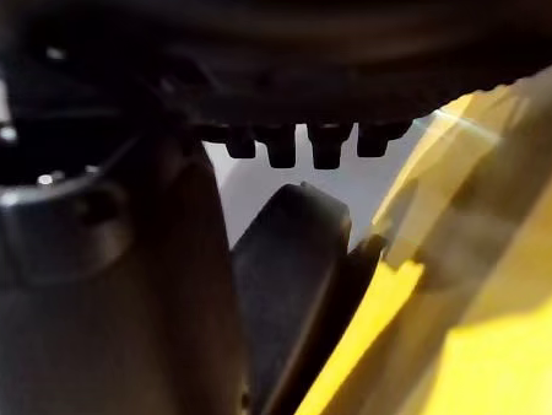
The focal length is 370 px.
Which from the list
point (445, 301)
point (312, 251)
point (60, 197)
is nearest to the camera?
point (60, 197)

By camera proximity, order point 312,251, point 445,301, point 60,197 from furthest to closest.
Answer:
point 312,251, point 445,301, point 60,197

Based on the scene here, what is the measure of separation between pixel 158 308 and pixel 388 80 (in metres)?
0.051

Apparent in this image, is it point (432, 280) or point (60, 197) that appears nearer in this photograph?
point (60, 197)

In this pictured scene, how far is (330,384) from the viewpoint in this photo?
0.098 m

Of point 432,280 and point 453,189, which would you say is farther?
point 453,189

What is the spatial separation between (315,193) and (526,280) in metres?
0.063

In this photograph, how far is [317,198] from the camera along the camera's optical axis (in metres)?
0.116

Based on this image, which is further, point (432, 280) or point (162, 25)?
point (432, 280)

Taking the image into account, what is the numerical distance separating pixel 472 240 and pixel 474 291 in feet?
0.097

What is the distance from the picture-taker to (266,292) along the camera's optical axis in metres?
0.107

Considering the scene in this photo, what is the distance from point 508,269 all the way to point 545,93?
0.077 meters

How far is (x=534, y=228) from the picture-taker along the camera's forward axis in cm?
9.5

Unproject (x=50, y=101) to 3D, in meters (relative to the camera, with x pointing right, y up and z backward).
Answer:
(-0.031, 0.014, -0.050)

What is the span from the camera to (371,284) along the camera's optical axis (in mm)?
106

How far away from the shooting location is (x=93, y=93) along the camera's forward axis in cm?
5.1

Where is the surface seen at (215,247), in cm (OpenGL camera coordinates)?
(-1.0, -0.6, -5.9)

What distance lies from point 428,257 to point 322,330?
0.114 feet

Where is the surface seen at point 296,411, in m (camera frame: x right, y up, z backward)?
(0.005, -0.054, -0.099)

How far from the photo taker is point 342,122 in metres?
0.075

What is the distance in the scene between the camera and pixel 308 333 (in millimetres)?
99

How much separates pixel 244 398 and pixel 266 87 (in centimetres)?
5.7

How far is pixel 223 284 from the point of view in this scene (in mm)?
62
